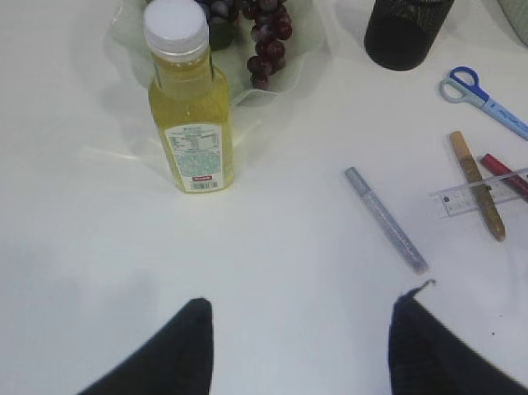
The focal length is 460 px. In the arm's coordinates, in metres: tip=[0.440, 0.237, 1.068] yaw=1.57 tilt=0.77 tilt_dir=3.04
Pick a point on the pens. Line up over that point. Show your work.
Pens: at (386, 219)
Going straight down, the gripper lands at: (260, 378)
Gap right in the picture ≈ 0.119 m
Gap up in the picture ≈ 0.151 m
Picture right, in the arm's axes = (cos(yaw), sin(yaw)) = (cos(1.57), sin(1.57)) = (0.001, 1.000)
Picture up, in the arm's axes = (-sin(yaw), cos(yaw)) = (-1.000, 0.001)
Move = gap right * picture right + gap up * picture up = 0.119 * (0.001, 1.000) + 0.151 * (-1.000, 0.001) = (-0.151, 0.119) m
New position = tip + move = (0.440, 0.237) + (-0.151, 0.119) = (0.289, 0.356) m
Length of the move = sqrt((-0.151)^2 + 0.119^2) = 0.192 m
Lined up before moving (within 0.02 m)? 0.192 >= 0.02, so no
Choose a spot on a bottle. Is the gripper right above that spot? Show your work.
Bottle: at (188, 103)
Going straight down, the gripper lands at: (260, 378)
Gap right in the picture ≈ -0.064 m
Gap up in the picture ≈ 0.180 m
Picture right, in the arm's axes = (cos(yaw), sin(yaw)) = (cos(1.57), sin(1.57)) = (0.001, 1.000)
Picture up, in the arm's axes = (-sin(yaw), cos(yaw)) = (-1.000, 0.001)
Move = gap right * picture right + gap up * picture up = -0.064 * (0.001, 1.000) + 0.180 * (-1.000, 0.001) = (-0.180, -0.064) m
New position = tip + move = (0.440, 0.237) + (-0.180, -0.064) = (0.260, 0.173) m
Length of the move = sqrt((-0.180)^2 + (-0.064)^2) = 0.191 m
Lined up (within 0.02 m)? 0.191 >= 0.02, so no
